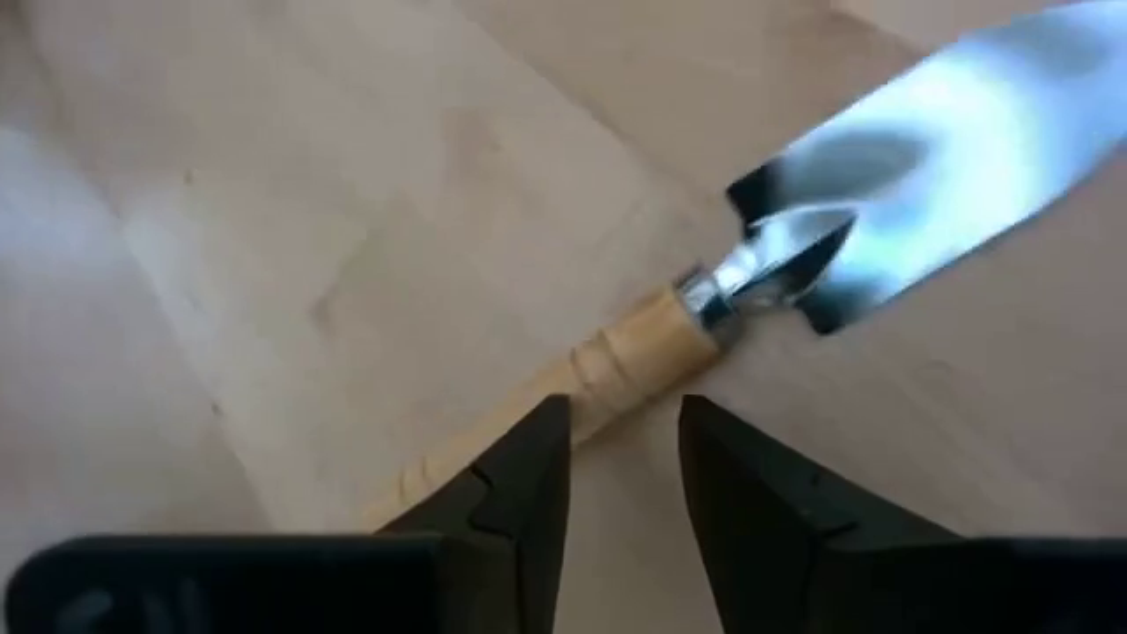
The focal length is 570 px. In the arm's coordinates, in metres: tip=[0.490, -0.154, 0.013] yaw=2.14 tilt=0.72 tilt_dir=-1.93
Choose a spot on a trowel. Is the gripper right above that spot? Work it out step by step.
Trowel: at (652, 344)
Where the gripper would land: (621, 417)
Error right in the picture ≈ 0.010 m
Error up in the picture ≈ 0.012 m
Picture right, in the arm's axes = (cos(yaw), sin(yaw)) = (cos(2.14), sin(2.14)) = (-0.539, 0.842)
Picture up, in the arm's axes = (-sin(yaw), cos(yaw)) = (-0.842, -0.539)
Move = error right × picture right + error up × picture up = 0.010 × (-0.539, 0.842) + 0.012 × (-0.842, -0.539) = (-0.015, 0.002) m
Target = tip + move = (0.490, -0.154) + (-0.015, 0.002) = (0.475, -0.152) m
Length of the move = √((-0.015)² + 0.002²) = 0.015 m
Lined up (within 0.02 m)? 0.015 < 0.02, so yes
